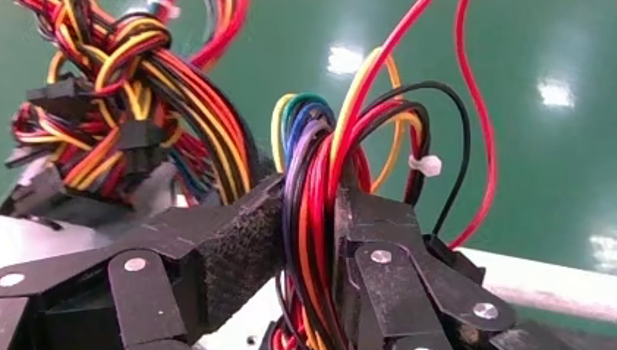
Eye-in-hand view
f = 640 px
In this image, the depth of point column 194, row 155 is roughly 0.26 m.
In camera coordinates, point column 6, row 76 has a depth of 1.74 m.
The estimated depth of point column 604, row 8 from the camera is 2.24 m.
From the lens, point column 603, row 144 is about 1.78 m away.
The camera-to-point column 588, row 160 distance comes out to 1.73 m.
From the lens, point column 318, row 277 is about 0.15 m away.
